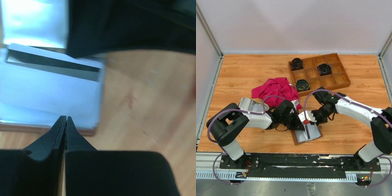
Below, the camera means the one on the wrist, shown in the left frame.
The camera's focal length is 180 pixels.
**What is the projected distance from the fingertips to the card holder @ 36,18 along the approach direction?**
70 mm.

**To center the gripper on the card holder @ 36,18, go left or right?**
Left.

